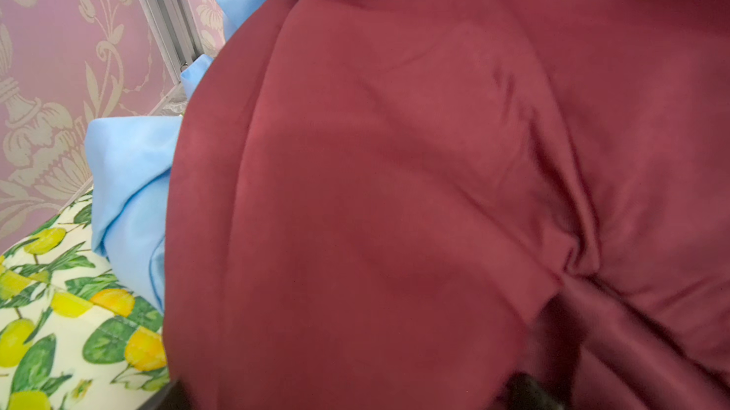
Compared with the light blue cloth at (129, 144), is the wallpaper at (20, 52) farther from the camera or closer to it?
farther

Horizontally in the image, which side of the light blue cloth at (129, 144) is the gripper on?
right

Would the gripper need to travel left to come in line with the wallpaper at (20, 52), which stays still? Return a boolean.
true

